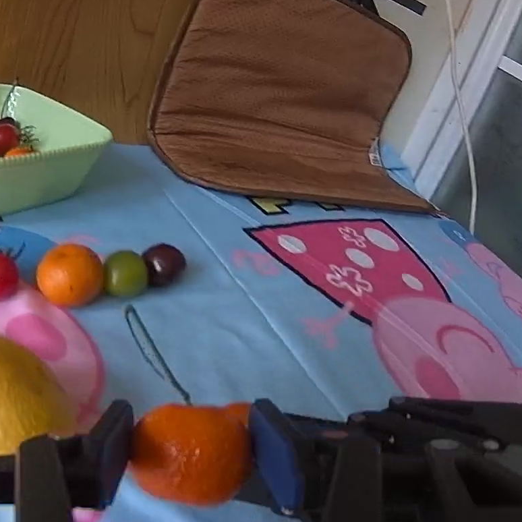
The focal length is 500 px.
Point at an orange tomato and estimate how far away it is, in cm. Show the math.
Location: (71, 271)
Opposite edges: (36, 274), (103, 274)
Apparent size = 103 - 36 = 67 px
Physical size ≈ 3.8 cm
Depth = focal length · physical size / apparent size = 500 · 3.8 / 67 = 28.4 cm
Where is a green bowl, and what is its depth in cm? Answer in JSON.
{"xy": [1, 185], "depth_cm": 31.0}
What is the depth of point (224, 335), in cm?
30.8
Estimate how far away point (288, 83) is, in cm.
58.3
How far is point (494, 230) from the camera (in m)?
0.702
